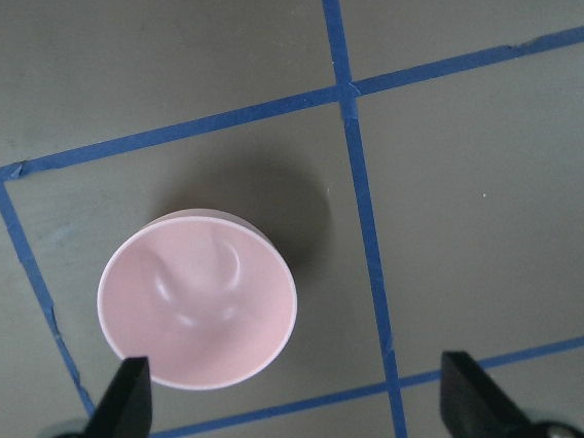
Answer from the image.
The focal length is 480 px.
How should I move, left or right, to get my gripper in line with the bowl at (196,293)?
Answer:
Left
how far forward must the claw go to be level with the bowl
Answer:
Roughly 17.6 cm
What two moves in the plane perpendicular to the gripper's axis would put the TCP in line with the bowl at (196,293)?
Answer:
Left 5.6 cm; down 3.2 cm
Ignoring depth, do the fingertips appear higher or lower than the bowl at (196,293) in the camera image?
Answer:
Lower
